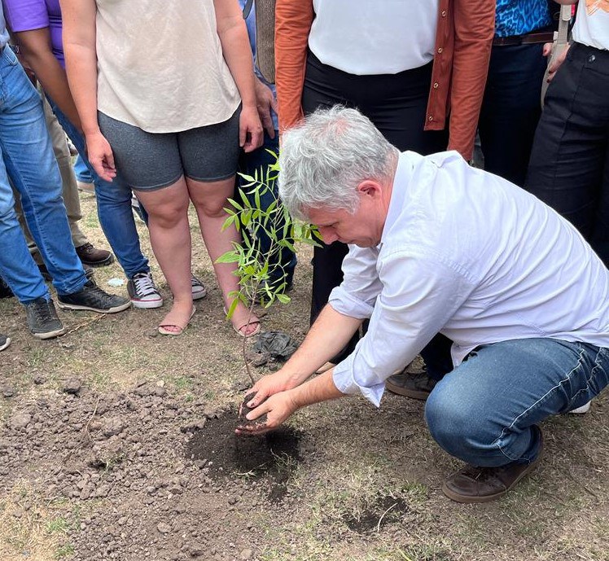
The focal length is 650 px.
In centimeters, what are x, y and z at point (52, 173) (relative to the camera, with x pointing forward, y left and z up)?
(313, 121, 51)

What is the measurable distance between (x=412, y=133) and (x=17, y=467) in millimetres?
1984

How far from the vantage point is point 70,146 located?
6035 mm

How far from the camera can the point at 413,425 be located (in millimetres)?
2559

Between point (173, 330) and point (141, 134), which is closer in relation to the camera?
point (141, 134)

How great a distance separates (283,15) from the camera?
252 centimetres

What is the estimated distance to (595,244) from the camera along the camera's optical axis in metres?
2.74

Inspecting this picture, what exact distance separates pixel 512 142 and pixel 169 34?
1518 mm

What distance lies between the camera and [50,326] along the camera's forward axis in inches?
128

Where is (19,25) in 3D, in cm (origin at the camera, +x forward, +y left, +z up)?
(286, 125, 112)

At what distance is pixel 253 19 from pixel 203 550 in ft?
7.76

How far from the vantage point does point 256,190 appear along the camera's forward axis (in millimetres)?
2324

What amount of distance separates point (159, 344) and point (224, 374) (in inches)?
17.2

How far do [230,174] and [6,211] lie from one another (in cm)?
103

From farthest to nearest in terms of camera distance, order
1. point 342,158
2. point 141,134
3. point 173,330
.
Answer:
point 173,330 > point 141,134 > point 342,158

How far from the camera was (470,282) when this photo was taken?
6.07 ft

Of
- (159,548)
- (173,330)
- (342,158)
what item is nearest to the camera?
(342,158)

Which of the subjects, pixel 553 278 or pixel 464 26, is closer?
pixel 553 278

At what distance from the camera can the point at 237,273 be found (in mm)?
2346

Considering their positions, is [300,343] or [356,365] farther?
[300,343]

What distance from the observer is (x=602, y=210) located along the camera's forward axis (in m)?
2.60

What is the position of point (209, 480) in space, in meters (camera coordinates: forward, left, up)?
(2.34, 0.34, -0.72)

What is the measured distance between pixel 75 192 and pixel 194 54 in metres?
1.53
